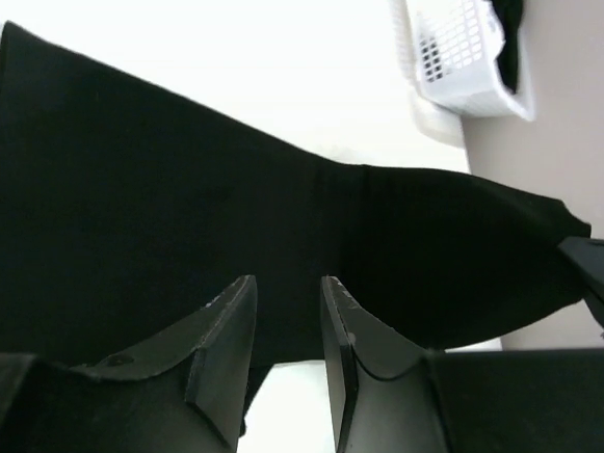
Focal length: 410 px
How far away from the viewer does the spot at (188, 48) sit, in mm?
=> 275 mm
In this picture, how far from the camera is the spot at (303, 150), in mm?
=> 339 mm
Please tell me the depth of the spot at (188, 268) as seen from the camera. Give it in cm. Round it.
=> 24 cm
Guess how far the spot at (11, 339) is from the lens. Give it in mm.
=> 170 mm
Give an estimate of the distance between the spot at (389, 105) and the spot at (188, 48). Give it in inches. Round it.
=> 11 in
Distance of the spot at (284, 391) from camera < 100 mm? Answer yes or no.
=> no
